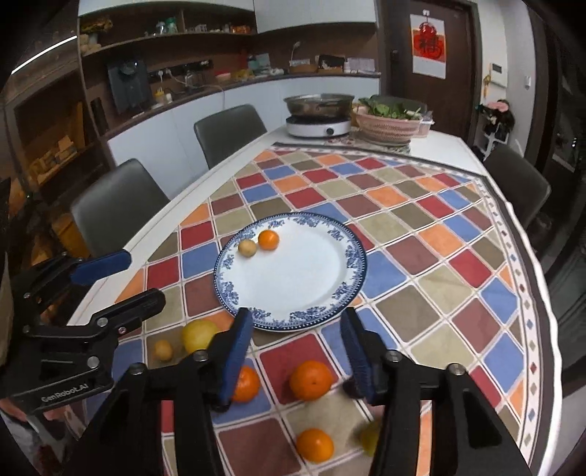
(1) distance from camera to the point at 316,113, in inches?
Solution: 26.0 in
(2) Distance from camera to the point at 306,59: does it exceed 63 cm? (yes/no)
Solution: yes
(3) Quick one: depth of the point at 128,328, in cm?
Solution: 9.8 cm
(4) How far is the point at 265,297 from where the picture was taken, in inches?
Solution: 11.4 in
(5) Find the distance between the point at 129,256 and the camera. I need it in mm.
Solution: 153 mm
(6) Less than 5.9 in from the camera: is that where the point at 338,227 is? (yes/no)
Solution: no
